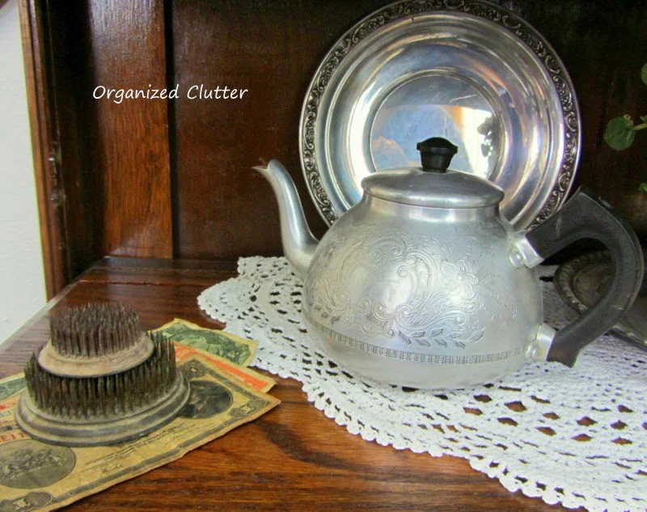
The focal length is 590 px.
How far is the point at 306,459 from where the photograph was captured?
0.42 metres

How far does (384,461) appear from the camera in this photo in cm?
41

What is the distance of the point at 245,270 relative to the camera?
0.77 m

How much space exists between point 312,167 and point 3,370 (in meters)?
0.42

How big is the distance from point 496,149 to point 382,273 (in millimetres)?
378

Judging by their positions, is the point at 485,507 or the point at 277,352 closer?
the point at 485,507

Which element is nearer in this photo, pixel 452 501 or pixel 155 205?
pixel 452 501

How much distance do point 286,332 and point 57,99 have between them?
1.30 feet

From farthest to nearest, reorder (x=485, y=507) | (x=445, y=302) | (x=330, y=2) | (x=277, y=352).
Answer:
(x=330, y=2) > (x=277, y=352) > (x=445, y=302) > (x=485, y=507)

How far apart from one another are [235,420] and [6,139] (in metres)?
0.59

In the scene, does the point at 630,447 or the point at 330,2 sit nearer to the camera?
the point at 630,447

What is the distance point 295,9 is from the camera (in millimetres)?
736

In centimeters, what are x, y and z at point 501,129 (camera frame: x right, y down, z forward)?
(22, -16, 75)

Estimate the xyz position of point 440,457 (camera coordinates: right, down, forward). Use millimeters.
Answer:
(83, 143, 420)

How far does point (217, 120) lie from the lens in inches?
30.6

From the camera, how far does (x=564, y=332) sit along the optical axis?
0.48m

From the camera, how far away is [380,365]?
0.46 meters

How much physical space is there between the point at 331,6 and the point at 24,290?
0.60 meters

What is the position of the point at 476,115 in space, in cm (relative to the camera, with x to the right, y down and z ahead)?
(19, -18, 75)

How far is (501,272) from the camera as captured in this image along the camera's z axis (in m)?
0.46

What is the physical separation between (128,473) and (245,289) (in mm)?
341

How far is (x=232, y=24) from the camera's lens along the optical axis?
2.44 ft

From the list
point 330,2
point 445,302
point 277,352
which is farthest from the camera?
point 330,2
